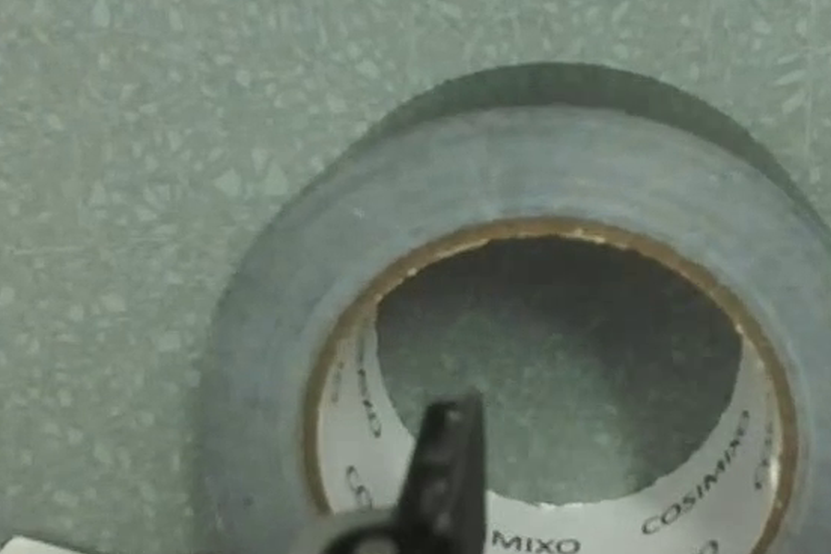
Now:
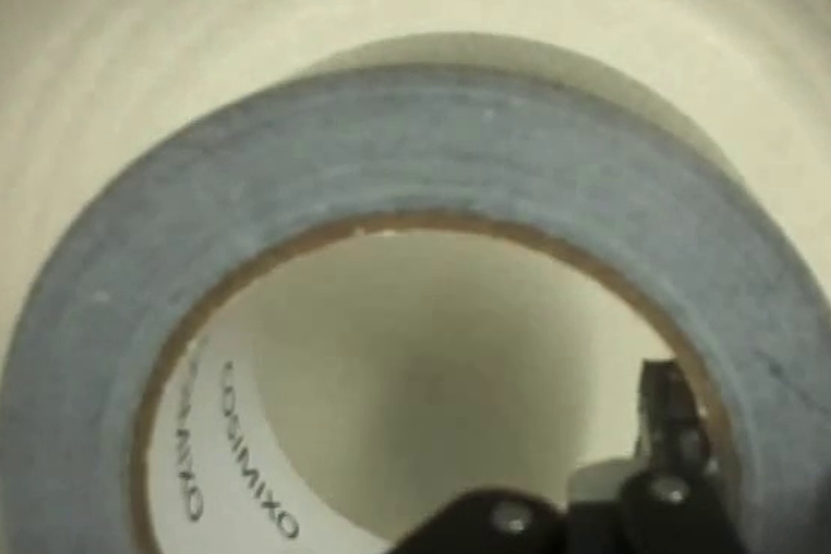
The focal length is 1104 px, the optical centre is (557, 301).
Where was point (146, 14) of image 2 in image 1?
out of view
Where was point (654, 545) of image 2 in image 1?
on the gripper
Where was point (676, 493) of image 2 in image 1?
on the gripper
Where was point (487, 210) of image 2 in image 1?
moved
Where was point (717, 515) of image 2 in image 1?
on the gripper
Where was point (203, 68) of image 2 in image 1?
out of view
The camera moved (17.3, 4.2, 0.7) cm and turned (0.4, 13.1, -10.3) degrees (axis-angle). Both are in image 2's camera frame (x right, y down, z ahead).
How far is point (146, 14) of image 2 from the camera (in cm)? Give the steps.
Same point in image 1: out of view, so can't triangulate
Depth: about 21.8 cm
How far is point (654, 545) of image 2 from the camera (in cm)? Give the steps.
Same point in image 1: it moves with the camera, so can't triangulate
Depth: about 11.5 cm
